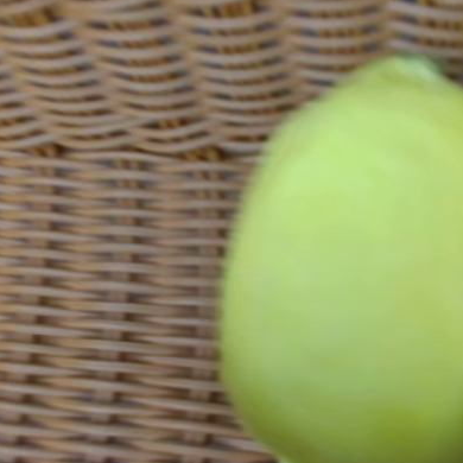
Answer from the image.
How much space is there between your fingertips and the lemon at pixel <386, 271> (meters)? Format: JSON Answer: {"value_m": 0.026}
